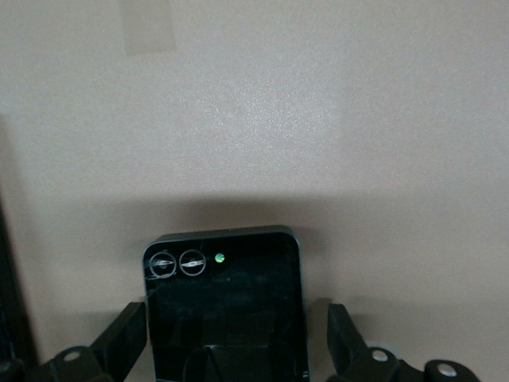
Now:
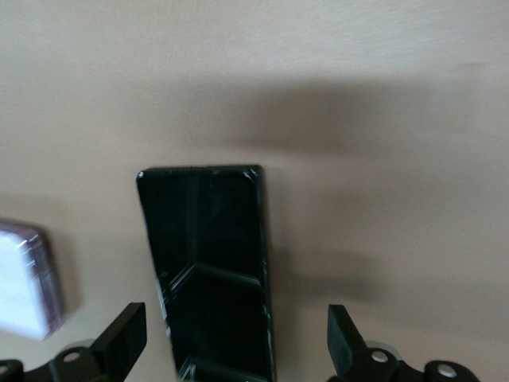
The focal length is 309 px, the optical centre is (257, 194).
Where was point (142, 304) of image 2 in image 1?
on the gripper
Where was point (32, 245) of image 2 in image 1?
out of view
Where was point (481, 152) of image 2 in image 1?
[185, 67]
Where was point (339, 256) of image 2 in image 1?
[85, 209]
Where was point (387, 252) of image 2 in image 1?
[132, 193]
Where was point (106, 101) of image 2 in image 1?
out of view
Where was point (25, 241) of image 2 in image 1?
out of view
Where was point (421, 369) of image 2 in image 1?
on the gripper
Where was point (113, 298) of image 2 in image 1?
out of view
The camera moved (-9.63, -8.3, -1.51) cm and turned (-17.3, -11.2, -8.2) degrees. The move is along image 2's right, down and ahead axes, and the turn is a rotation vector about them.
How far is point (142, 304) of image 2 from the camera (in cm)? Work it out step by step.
In image 1: it moves with the camera, so can't triangulate
Depth by eye ≈ 14.8 cm
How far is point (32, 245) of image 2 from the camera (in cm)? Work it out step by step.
In image 1: out of view, so can't triangulate
Depth by eye ≈ 20.3 cm
